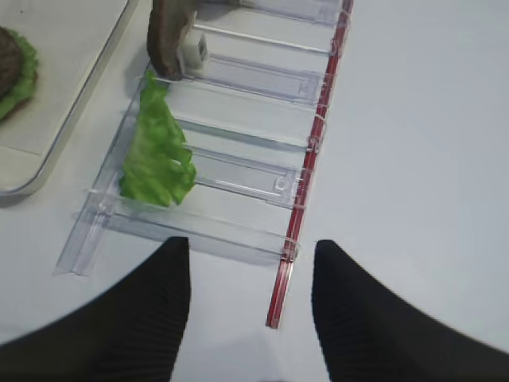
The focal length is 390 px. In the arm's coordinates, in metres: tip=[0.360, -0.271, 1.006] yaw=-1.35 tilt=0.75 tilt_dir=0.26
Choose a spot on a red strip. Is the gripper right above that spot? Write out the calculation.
Red strip: pixel (306, 182)
Spot straight below the gripper: (261, 302)
Offset right in the image ≈ 0.042 m
Offset up in the image ≈ 0.105 m
Image right, in the arm's axes = (cos(yaw), sin(yaw)) = (cos(-1.35), sin(-1.35)) = (0.219, -0.976)
Image up, in the arm's axes = (-sin(yaw), cos(yaw)) = (0.976, 0.219)
Move = offset right · image right + offset up · image up = 0.042 · (0.219, -0.976) + 0.105 · (0.976, 0.219) = (0.112, -0.018) m
New position = tip + move = (0.360, -0.271) + (0.112, -0.018) = (0.472, -0.289) m
Length of the move = √(0.112² + (-0.018)²) = 0.113 m
Lined up (within 0.02 m)? 0.113 ≥ 0.02, so no
